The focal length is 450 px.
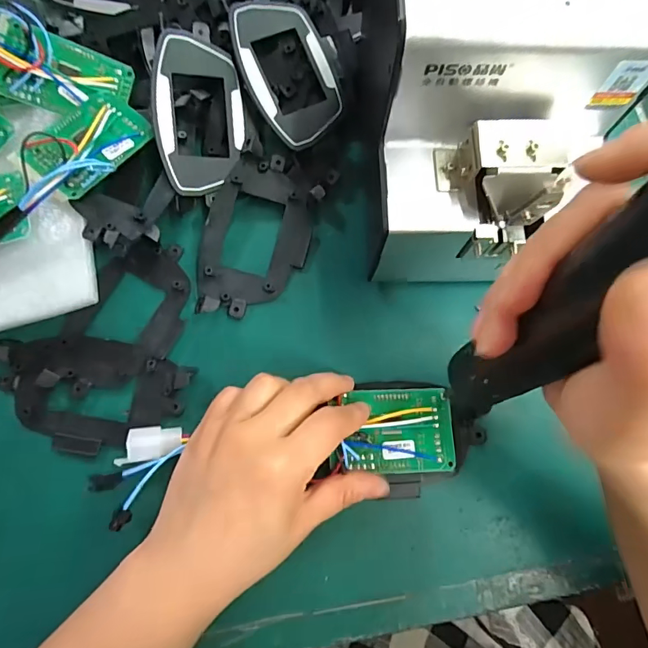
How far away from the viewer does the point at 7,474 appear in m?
0.273

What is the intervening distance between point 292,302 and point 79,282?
13.3 centimetres

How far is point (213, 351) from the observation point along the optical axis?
11.62 inches

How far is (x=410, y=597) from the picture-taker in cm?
26.3

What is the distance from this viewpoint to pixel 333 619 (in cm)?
25.9

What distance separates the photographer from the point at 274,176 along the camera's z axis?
0.317 m

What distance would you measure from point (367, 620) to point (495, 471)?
4.52 inches

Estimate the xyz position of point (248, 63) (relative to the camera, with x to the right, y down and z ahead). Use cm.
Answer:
(-5.1, -17.7, 30.8)

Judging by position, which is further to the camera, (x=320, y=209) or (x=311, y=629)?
(x=320, y=209)

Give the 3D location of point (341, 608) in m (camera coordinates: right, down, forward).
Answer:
(0.010, 0.165, 0.261)

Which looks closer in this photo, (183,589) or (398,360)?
(183,589)

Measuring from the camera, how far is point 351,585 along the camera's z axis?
264mm

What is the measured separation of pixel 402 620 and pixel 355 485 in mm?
82

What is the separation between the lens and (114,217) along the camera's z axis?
0.292 metres

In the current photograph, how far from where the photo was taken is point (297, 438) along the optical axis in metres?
0.232

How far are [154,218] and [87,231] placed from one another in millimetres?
42

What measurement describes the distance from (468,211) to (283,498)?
17.4 centimetres

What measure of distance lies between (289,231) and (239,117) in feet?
0.285

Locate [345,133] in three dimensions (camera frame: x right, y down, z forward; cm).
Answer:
(1.5, -13.4, 31.8)

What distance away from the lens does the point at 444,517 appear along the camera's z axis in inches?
10.77

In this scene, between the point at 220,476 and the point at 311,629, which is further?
the point at 311,629

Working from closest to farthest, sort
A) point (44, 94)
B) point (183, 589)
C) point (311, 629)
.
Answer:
point (183, 589) → point (311, 629) → point (44, 94)

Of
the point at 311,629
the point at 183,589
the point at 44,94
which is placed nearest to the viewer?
the point at 183,589
